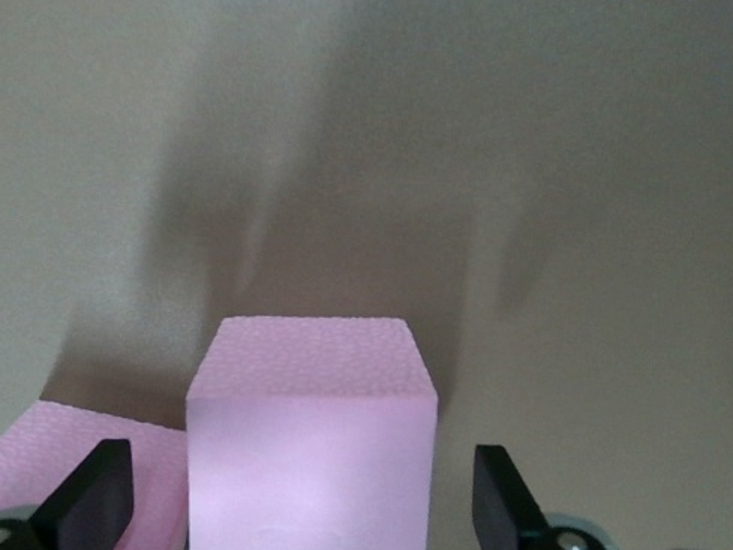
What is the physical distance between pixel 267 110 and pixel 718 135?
142 millimetres

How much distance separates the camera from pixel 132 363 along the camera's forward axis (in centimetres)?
19.4

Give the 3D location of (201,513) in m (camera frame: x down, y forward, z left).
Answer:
(0.058, 0.142, 0.040)

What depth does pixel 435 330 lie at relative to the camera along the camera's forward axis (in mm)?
197

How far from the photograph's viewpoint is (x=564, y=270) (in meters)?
0.195

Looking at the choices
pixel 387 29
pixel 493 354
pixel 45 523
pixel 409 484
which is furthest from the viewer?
pixel 493 354

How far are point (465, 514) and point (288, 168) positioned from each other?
0.462ft

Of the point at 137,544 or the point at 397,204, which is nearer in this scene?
the point at 137,544

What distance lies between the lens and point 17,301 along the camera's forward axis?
0.185 meters

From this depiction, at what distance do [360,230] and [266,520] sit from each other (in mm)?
89

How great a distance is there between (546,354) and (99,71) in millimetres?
170

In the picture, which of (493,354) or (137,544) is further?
(493,354)

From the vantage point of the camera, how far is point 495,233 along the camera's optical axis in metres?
0.190

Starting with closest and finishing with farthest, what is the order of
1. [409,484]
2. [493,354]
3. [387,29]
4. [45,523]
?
1. [45,523]
2. [409,484]
3. [387,29]
4. [493,354]

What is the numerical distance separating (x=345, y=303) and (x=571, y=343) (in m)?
0.079

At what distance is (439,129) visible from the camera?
0.589ft

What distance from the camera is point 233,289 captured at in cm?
18.9

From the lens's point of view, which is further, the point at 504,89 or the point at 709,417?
the point at 709,417

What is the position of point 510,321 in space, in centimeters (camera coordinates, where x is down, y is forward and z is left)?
(1.5, 19.8, -4.8)

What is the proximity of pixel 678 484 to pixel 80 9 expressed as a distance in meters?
0.258

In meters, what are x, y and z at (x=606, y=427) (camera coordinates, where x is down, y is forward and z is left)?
(0.054, 0.211, -0.085)

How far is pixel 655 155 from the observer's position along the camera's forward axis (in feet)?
0.612

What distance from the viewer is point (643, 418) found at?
0.694 feet
